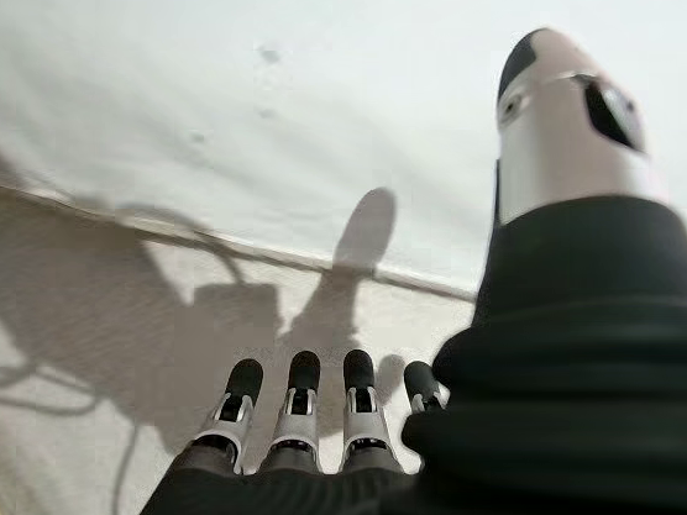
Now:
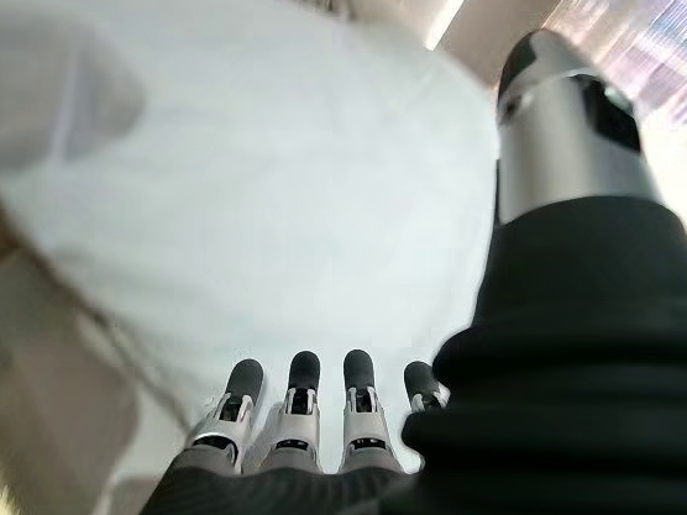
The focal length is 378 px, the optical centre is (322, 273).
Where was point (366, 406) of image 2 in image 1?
on the gripper
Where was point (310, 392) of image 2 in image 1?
on the gripper
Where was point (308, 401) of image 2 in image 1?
on the gripper
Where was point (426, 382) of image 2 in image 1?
on the gripper
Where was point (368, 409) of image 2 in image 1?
on the gripper
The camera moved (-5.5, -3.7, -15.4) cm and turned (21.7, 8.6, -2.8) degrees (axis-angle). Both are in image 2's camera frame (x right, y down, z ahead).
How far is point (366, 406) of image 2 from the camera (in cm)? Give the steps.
In image 1: it moves with the camera, so can't triangulate
Depth by eye ≈ 10.3 cm
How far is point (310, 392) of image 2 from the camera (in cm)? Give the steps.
In image 1: it moves with the camera, so can't triangulate
Depth by eye ≈ 11.1 cm
